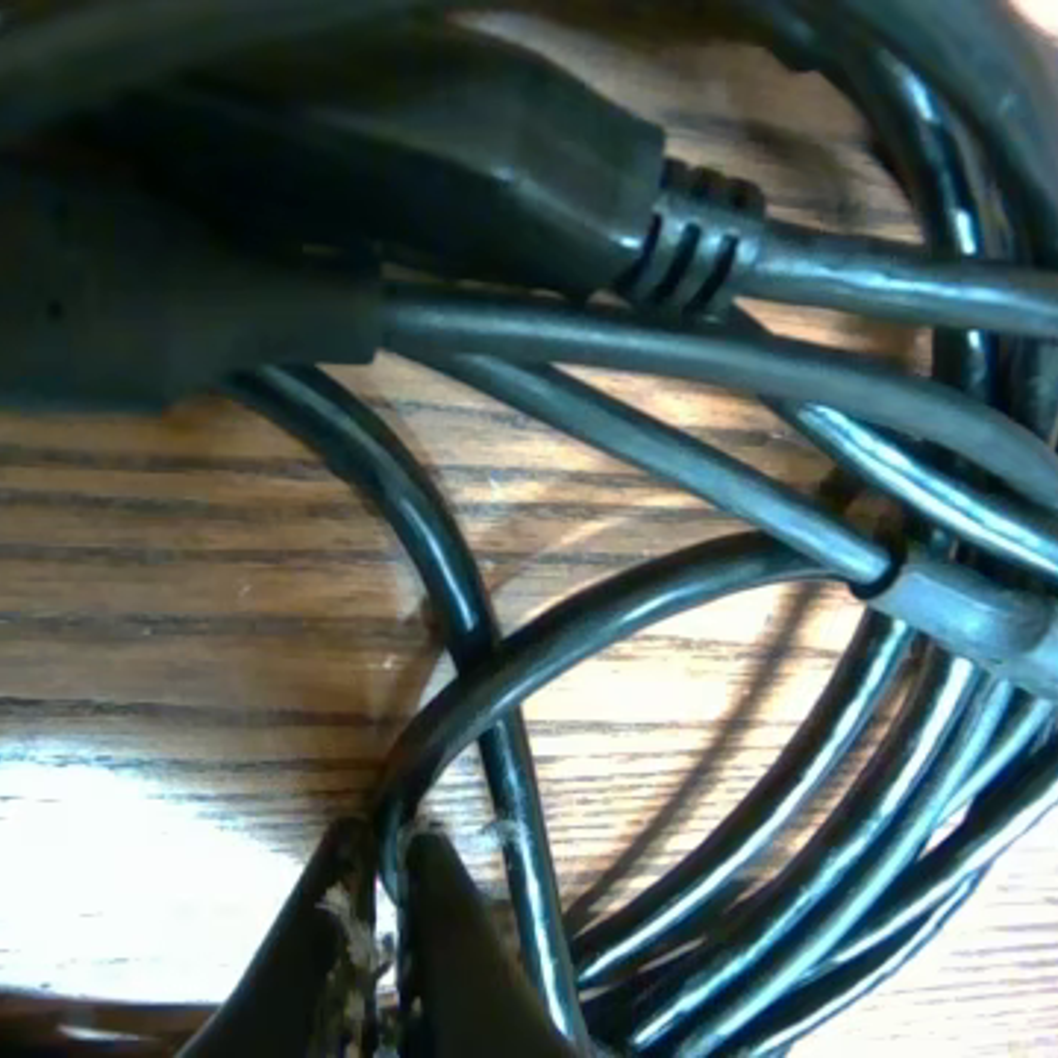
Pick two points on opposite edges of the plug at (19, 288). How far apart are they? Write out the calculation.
Physical size ≈ 1.4 cm
Edges: (19, 166), (19, 409)
Apparent size = 409 − 166 = 243 px
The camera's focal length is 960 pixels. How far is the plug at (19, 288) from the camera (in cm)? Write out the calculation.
Depth = focal length × physical size ÷ apparent size = 960 × 1.4 ÷ 243 = 5.5 cm
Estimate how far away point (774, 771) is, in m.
0.11
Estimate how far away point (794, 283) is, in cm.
6.4
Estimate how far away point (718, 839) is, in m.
0.11
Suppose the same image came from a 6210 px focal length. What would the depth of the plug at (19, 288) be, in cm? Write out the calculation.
Depth = focal length × physical size ÷ apparent size = 6210 × 1.4 ÷ 243 = 35.8 cm
